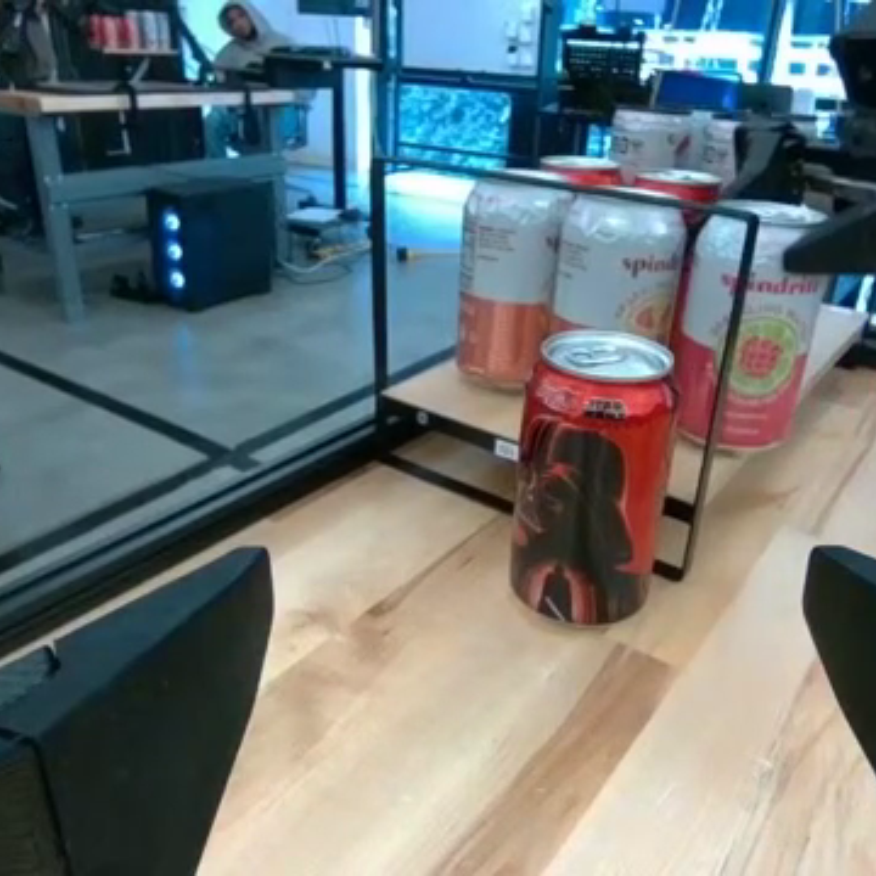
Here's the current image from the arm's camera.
How deep is the white Spindrift can at (x=517, y=210) relative to the fingertips, in the gripper's pointing direction (meters)? Just the number.
0.330

Please report the distance between the lens and the red can at (x=597, y=429). Give it in meters. Just the number.
0.304

Could you work out how far sideways the hand has to go to line up with the red can at (x=597, y=429) (meters)? Just the number. Use signs: + is left.
-0.039

